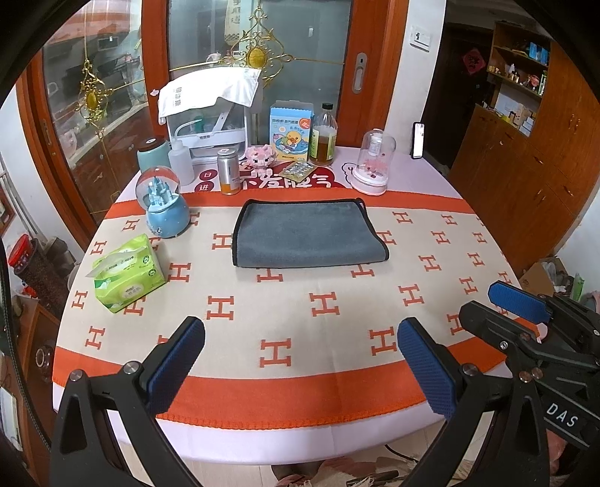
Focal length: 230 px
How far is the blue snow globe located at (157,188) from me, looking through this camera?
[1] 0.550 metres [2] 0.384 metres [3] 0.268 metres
[2]
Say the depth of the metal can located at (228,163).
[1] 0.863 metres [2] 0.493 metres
[2]
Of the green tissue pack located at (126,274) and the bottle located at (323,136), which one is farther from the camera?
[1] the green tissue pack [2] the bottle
[2]
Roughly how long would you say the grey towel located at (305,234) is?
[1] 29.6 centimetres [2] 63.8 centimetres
[1]
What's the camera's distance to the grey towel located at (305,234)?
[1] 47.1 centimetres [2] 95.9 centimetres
[1]
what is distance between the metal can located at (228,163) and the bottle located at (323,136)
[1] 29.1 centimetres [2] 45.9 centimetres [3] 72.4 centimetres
[1]
